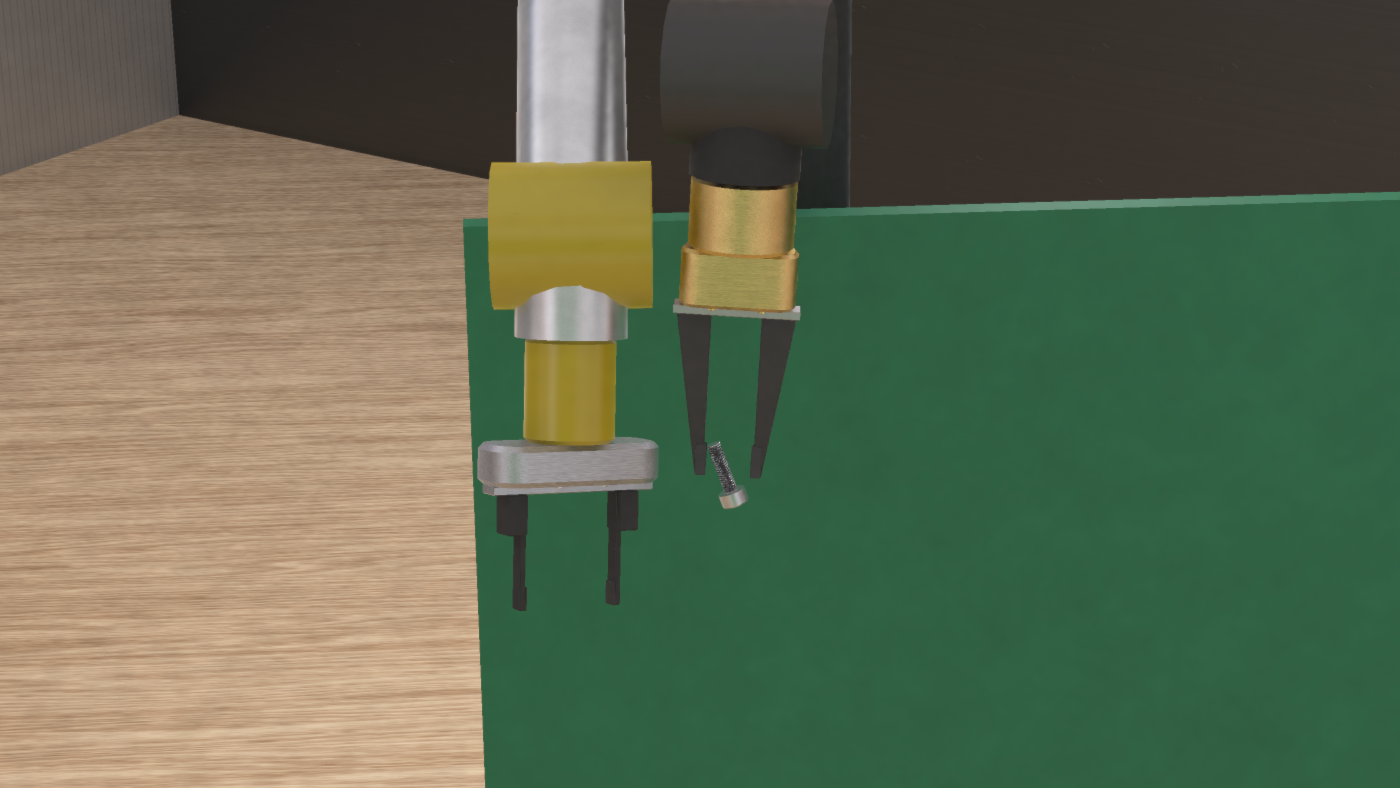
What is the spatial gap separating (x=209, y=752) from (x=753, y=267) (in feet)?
8.087

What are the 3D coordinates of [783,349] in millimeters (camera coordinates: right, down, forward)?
(57, -30, 2041)

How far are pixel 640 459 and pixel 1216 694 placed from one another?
667 millimetres

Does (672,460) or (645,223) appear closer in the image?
(645,223)

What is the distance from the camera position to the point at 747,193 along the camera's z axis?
6.505 ft

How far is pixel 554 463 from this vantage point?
2.033m

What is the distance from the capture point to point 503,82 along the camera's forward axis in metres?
6.689

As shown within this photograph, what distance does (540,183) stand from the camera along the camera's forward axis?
6.630ft

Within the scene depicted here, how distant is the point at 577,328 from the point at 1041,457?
1.734ft

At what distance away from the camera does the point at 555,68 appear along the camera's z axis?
6.903ft

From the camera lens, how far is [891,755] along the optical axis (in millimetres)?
2493

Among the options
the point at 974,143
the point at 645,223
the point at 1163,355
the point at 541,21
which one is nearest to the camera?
the point at 645,223

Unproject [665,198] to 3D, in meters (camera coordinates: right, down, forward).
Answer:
(-0.075, -0.426, 6.529)

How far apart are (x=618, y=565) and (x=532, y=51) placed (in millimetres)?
370

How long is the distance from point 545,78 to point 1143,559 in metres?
0.680

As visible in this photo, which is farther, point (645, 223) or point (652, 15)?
point (652, 15)

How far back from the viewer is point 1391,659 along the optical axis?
2.491 meters

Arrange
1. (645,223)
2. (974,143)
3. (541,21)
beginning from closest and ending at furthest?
(645,223) < (541,21) < (974,143)

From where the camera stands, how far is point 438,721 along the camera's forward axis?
4.370 m

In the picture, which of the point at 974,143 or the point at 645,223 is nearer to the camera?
the point at 645,223

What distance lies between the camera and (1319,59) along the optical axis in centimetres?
555.0

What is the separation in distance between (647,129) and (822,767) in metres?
4.107

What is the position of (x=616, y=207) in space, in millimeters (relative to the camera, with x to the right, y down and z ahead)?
(-56, -125, 2011)
